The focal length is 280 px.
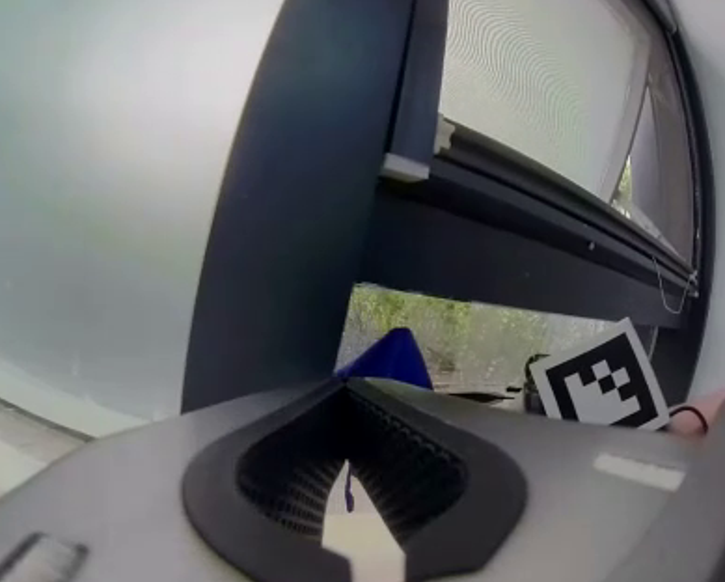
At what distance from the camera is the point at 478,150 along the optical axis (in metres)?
0.194

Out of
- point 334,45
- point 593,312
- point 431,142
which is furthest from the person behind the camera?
point 593,312

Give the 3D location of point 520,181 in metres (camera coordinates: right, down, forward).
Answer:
(0.135, -0.088, 0.208)

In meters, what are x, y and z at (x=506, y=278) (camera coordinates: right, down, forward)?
(0.127, -0.008, 0.237)

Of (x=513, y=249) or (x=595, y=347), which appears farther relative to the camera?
(x=513, y=249)

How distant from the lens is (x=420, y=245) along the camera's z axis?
205mm

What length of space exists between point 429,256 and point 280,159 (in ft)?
0.426

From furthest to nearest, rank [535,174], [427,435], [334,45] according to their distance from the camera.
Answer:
[535,174], [334,45], [427,435]

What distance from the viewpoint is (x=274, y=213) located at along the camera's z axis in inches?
5.10

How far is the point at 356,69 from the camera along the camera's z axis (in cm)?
12.7

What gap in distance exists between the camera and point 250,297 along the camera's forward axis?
134 millimetres

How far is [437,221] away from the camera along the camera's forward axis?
206 mm

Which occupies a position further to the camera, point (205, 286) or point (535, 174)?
point (535, 174)

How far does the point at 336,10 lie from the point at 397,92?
6.6cm

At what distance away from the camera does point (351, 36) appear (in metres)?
0.121

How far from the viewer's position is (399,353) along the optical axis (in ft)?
0.772

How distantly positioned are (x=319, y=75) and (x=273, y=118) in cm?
3.6

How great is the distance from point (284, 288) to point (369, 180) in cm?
7.2

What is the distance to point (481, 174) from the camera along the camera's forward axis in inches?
7.65

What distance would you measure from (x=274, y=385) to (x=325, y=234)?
0.084 meters

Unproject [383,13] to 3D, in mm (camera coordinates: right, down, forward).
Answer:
(15, -168, 124)

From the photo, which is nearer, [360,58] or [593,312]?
[360,58]

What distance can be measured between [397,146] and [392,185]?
28 mm
